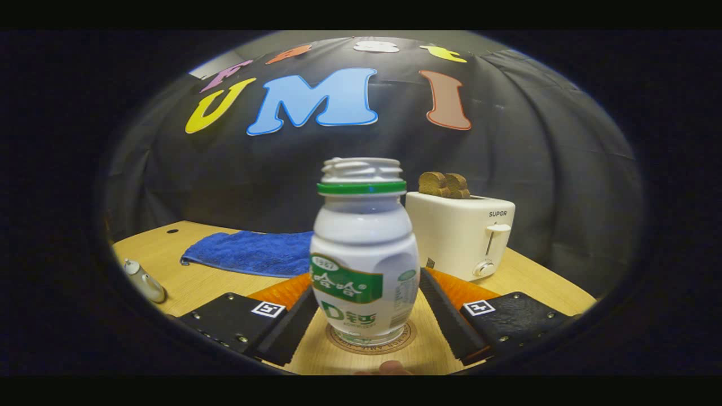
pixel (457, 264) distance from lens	19.4 centimeters
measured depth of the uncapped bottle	7.7 centimeters
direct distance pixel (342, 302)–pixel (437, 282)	7.1 centimeters
